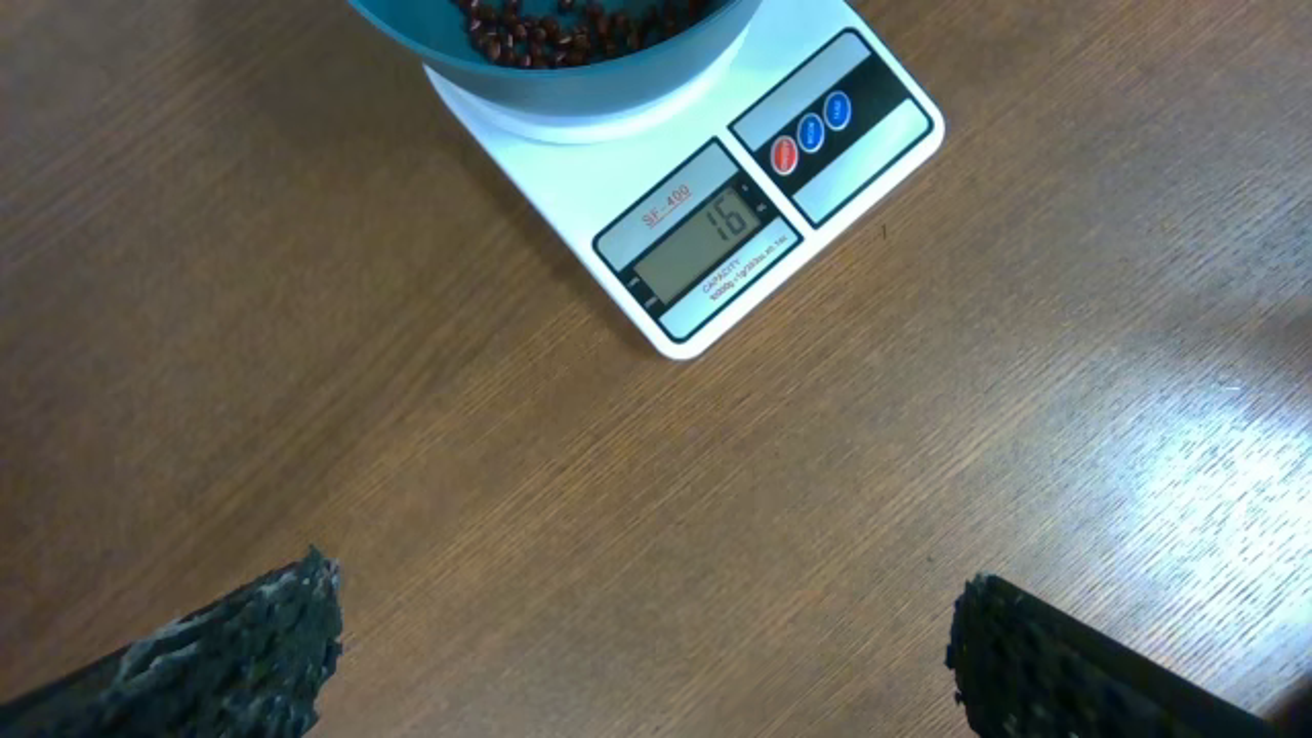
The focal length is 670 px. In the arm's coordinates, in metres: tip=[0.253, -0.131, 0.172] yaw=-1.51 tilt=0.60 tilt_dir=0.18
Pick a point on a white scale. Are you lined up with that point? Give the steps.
White scale: at (693, 191)
Where the gripper would land, going straight down: (687, 515)
Error right in the image ≈ 0.002 m
Error up in the image ≈ 0.130 m
Image right, in the arm's axes = (cos(yaw), sin(yaw)) = (cos(-1.51), sin(-1.51)) = (0.061, -0.998)
Image up, in the arm's axes = (-sin(yaw), cos(yaw)) = (0.998, 0.061)
Move = error right · image right + error up · image up = 0.002 · (0.061, -0.998) + 0.130 · (0.998, 0.061) = (0.130, 0.006) m
New position = tip + move = (0.253, -0.131) + (0.130, 0.006) = (0.383, -0.125) m
Distance to move = √(0.130² + 0.006²) = 0.130 m
Lined up (within 0.02 m)? 0.130 ≥ 0.02, so no
